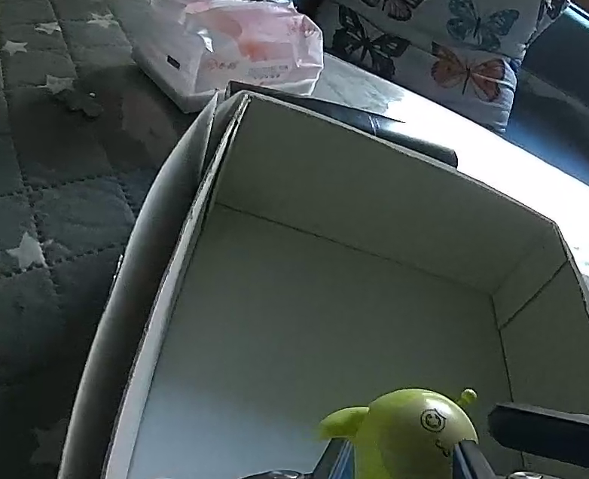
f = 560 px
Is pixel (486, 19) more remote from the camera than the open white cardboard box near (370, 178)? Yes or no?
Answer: Yes.
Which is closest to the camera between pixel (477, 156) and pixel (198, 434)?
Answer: Pixel (198, 434).
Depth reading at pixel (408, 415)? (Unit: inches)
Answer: 6.3 in.
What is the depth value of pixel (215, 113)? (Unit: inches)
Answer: 9.8 in.
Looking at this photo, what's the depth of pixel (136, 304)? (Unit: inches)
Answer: 6.4 in.
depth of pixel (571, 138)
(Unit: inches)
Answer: 65.3 in.
